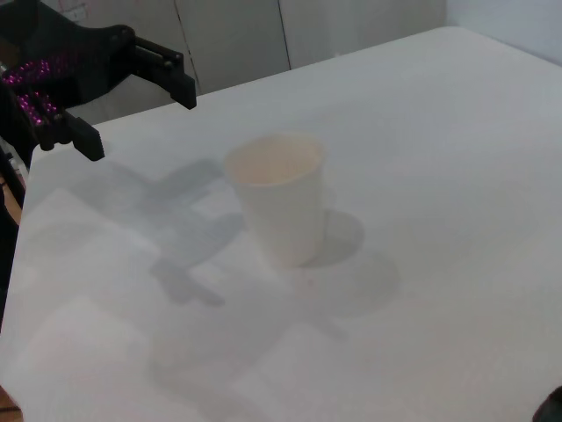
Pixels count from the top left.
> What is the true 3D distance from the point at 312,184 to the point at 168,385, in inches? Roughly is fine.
6 in.
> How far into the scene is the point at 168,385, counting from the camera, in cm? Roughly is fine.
33 cm.
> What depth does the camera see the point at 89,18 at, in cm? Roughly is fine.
169 cm.
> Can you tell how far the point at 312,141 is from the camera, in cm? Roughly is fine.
39 cm.
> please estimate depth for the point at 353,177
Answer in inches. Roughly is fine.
20 in.
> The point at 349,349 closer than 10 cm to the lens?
No.
